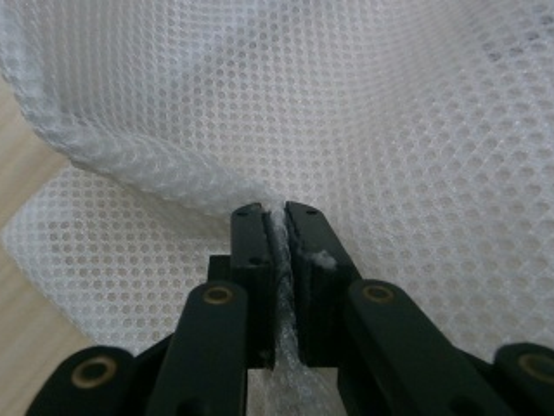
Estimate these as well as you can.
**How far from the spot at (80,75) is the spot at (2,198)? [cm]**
5.9 centimetres

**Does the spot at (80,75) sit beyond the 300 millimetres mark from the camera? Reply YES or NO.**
NO

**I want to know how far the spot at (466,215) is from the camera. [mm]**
101 millimetres

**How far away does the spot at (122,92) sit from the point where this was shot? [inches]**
5.7 inches

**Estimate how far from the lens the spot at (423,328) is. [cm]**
6.3 centimetres

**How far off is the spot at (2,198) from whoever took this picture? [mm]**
140 millimetres

